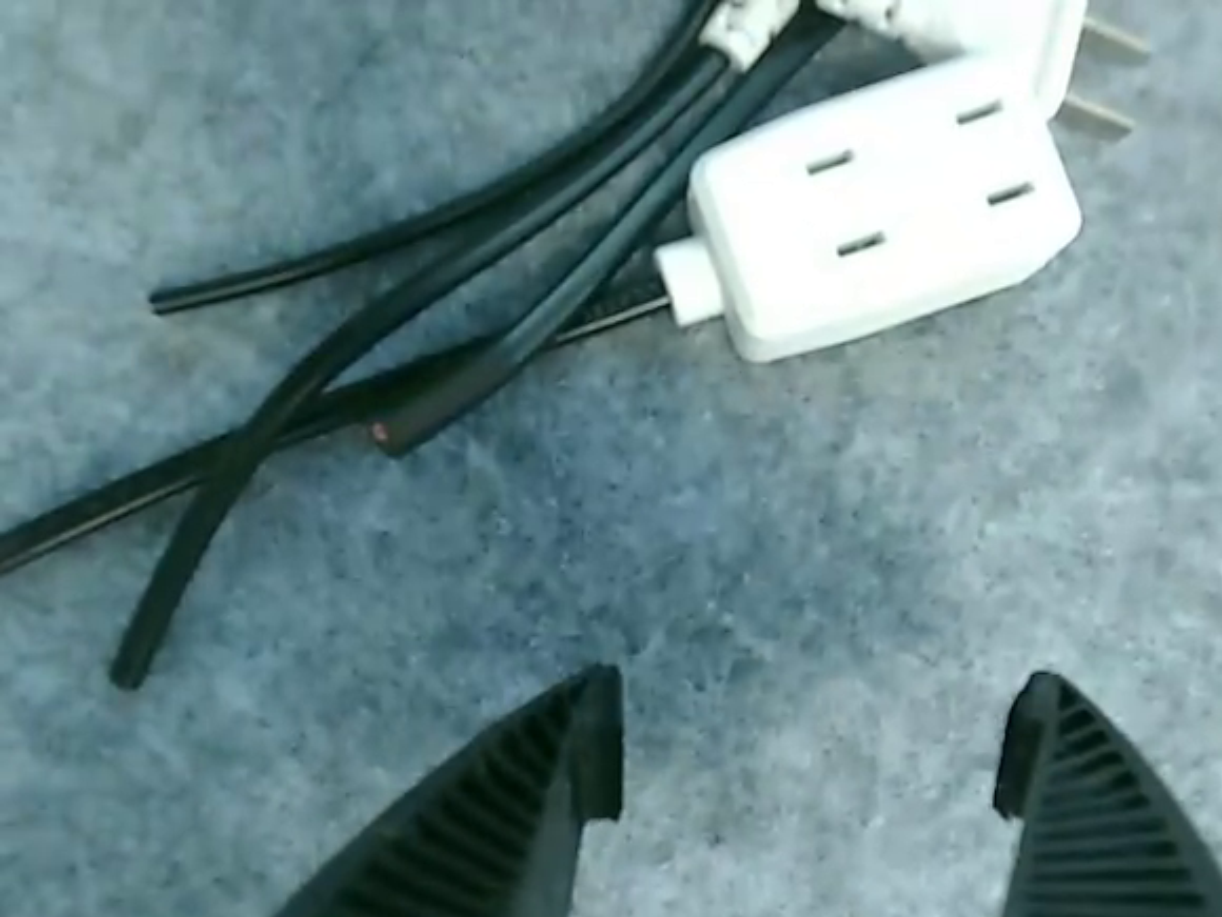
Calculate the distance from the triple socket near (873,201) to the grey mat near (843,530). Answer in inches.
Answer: 1.9 inches
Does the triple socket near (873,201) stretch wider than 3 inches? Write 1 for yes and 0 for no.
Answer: 0
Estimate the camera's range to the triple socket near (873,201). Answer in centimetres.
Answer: 13.1 centimetres
